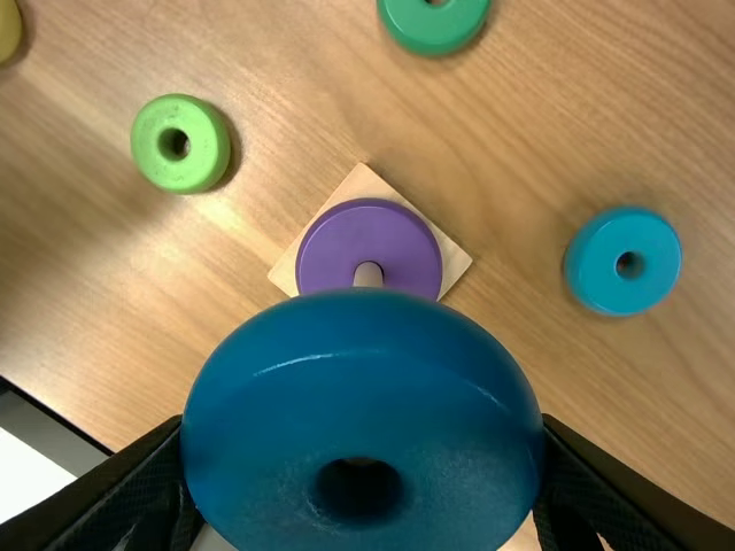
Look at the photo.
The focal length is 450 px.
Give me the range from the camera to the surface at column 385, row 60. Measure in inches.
9.6
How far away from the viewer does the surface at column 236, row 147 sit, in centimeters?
25.6
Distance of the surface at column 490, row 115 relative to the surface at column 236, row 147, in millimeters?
146
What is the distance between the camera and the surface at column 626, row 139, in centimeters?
24.9
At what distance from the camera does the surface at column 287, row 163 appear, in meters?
0.258
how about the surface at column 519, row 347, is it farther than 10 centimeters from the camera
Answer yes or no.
yes
